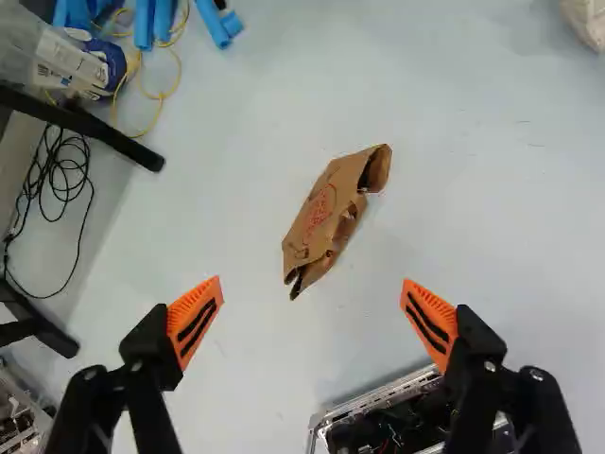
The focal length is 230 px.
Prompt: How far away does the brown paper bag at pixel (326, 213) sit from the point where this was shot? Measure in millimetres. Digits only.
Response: 549

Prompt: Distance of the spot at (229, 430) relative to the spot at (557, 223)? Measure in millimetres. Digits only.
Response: 1358

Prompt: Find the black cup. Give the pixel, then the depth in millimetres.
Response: black cup not visible

